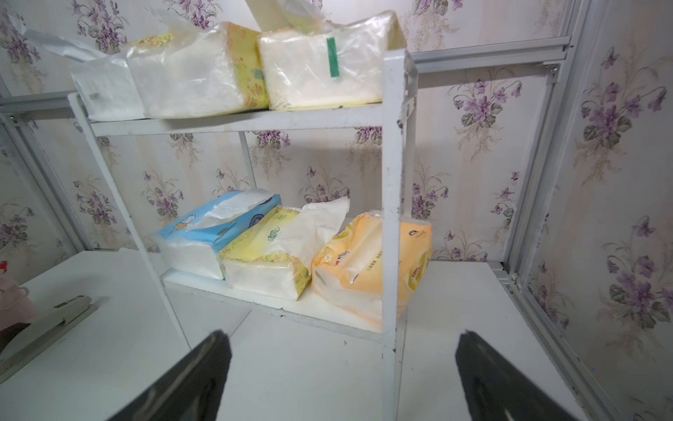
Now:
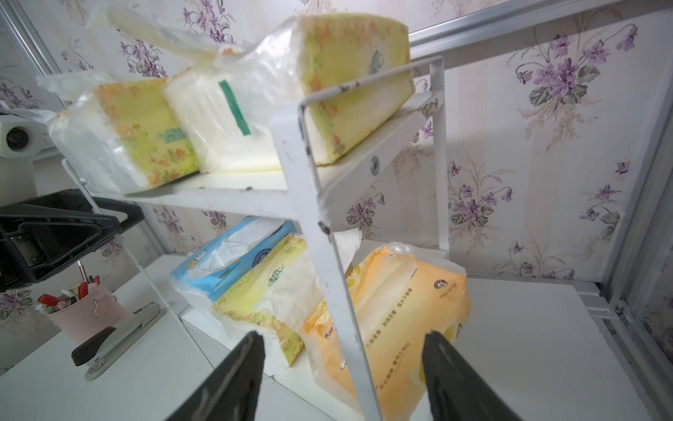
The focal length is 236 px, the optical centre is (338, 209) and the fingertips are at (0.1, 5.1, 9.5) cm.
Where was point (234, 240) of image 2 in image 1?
[226, 205]
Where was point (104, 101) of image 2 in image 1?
[228, 34]
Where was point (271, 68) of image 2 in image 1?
[372, 35]
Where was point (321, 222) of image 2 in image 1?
[399, 120]
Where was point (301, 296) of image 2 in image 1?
[308, 241]
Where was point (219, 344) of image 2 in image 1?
[216, 295]
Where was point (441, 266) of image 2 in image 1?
[412, 222]
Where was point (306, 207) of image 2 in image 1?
[387, 114]
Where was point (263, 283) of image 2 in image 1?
[263, 239]
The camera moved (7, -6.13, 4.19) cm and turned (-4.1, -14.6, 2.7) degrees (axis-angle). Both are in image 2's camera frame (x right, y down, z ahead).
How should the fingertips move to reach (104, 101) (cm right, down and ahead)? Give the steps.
Match in image 1: (228, 34)
Lens distortion: small
Corrected for the turn = (228, 34) rotated by (4.1, 14.6, -2.7) degrees = (283, 27)
Shift in x = 283 - 104 = 179 px
Pixels from centre = 283 - 338 = -55 px
Depth = (focal length * move right - pixels from centre * move ahead) / shift = (236 * 7 - (-55) * 4.19) / 179 = (1652 - (-230.45)) / 179 = 1882.45 / 179 = 10.5 cm
Right of the camera: about -10.5 cm
Down from the camera: about -4.5 cm
Offset = (right, down, depth) - fingertips = (-10.5, -4.5, 10.5) - (0.1, 5.1, 9.5) = (-10.6, -9.6, 1.0) cm
Between the fingers? no
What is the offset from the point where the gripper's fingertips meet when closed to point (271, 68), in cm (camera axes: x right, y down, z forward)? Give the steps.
Match in image 1: (372, 35)
Lens distortion: small
Corrected for the turn = (372, 35) rotated by (4.1, 14.6, -2.7) degrees = (431, -10)
Shift in x = 431 - 271 = 160 px
Pixels from centre = 431 - 338 = 93 px
Depth = (focal length * move right - pixels from centre * move ahead) / shift = (236 * 7 - 93 * 4.19) / 160 = (1652 - 389.67) / 160 = 1262.33 / 160 = 7.9 cm
Right of the camera: about -2.2 cm
Down from the camera: about -4.4 cm
Offset = (right, down, depth) - fingertips = (-2.2, -4.4, 7.9) - (0.1, 5.1, 9.5) = (-2.3, -9.5, -1.6) cm
Between the fingers? no
